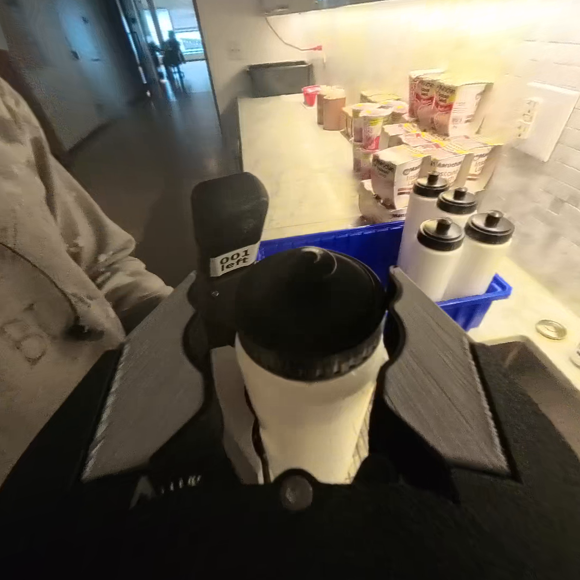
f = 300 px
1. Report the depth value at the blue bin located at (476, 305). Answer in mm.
512 mm.
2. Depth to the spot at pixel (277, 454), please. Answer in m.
0.177 m.
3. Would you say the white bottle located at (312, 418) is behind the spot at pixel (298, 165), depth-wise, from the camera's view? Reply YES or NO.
NO.
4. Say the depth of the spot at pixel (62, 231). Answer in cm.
32.4 cm.
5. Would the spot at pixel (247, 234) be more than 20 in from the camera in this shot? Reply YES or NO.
NO.
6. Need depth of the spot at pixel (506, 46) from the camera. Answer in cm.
64.6 cm.
